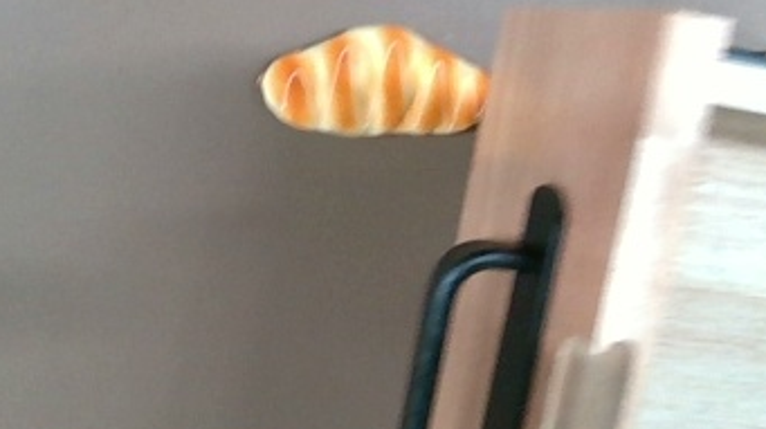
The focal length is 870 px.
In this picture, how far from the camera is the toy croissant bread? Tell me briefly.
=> 0.486m, roughly.
